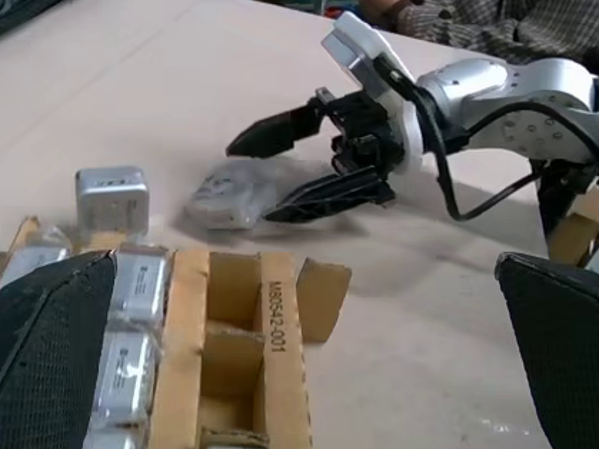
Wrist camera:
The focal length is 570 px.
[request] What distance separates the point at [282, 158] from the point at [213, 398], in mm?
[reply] 223
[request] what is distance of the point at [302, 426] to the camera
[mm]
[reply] 210
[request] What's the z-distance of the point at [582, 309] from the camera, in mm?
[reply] 80
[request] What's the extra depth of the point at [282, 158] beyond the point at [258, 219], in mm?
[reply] 70
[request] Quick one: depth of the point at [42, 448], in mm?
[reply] 66
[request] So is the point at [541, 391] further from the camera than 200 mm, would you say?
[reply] no
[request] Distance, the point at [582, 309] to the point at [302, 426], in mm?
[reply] 150
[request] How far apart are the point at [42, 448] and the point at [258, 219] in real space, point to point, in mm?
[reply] 295
